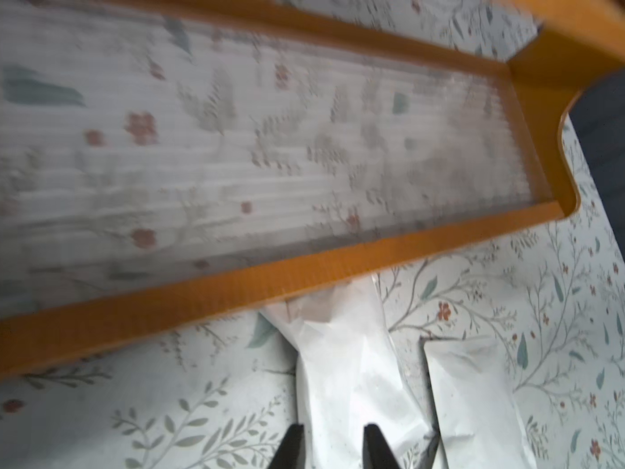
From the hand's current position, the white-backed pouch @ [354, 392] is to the right.
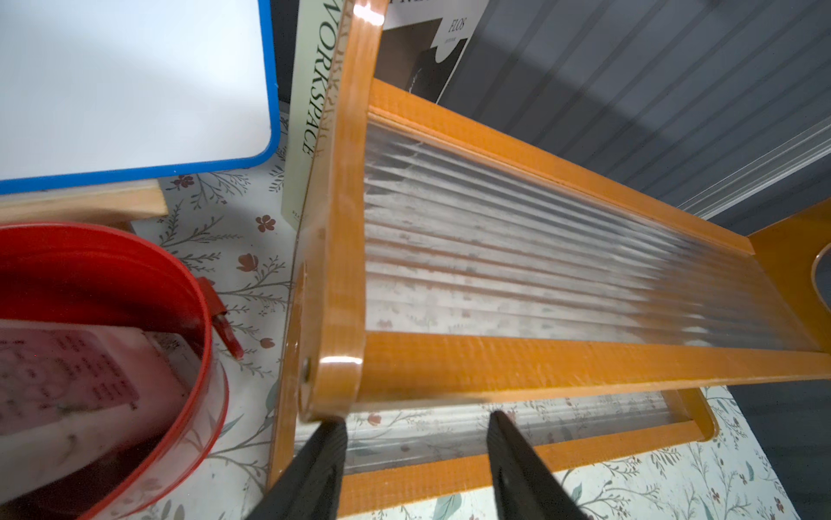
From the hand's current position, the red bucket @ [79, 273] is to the left.
